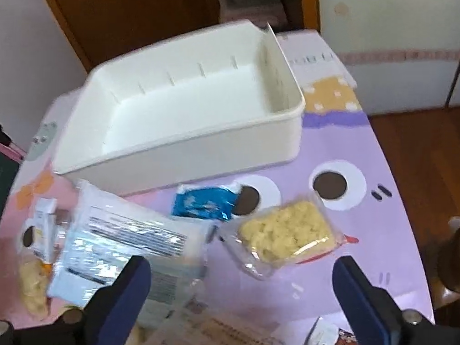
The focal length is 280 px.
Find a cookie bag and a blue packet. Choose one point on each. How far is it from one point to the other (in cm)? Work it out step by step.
Cookie bag: at (267, 241), depth ≈ 25.7 cm
Blue packet: at (193, 200), depth ≈ 30.8 cm
Difference in the image plane ≈ 8.5 cm
Depth difference = 30.8 - 25.7 = 5.1 cm
Total distance = √(difference in the image plane² + depth difference²) = √(8.5² + 5.1²) = 9.9 cm
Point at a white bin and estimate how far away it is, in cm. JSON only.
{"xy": [206, 103], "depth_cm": 43.0}
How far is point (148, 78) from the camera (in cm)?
46.2
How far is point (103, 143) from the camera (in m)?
0.422
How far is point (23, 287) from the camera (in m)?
0.253
